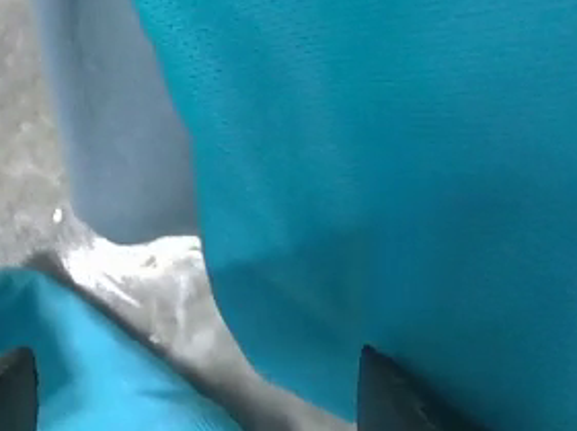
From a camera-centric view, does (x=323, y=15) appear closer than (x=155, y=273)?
Yes

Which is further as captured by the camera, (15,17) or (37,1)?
(15,17)

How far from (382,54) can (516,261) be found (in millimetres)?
38

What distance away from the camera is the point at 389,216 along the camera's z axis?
0.438 ft

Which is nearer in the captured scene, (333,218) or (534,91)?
(534,91)

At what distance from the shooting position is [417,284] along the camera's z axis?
0.136 meters

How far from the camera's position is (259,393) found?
20.1 cm

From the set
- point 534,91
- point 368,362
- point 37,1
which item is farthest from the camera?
point 37,1

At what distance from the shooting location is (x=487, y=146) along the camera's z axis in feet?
0.400

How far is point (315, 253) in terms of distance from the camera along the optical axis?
144 millimetres

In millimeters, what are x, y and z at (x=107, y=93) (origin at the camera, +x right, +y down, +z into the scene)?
(-38, -26, 169)

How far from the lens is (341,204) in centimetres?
13.7

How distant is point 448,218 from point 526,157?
0.015 metres

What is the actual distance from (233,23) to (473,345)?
0.065 meters

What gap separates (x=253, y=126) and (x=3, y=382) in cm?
5.9

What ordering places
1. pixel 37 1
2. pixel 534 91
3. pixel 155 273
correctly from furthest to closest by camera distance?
pixel 155 273
pixel 37 1
pixel 534 91

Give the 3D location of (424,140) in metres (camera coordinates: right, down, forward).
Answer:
(0.020, -0.011, 0.126)

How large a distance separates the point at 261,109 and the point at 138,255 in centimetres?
8.2

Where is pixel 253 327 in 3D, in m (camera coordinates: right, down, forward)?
(-0.007, 0.022, 0.161)

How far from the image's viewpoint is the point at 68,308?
20.9 centimetres

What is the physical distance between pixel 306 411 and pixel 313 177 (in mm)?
83

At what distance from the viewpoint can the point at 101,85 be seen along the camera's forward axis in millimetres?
169

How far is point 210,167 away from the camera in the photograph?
0.482 ft
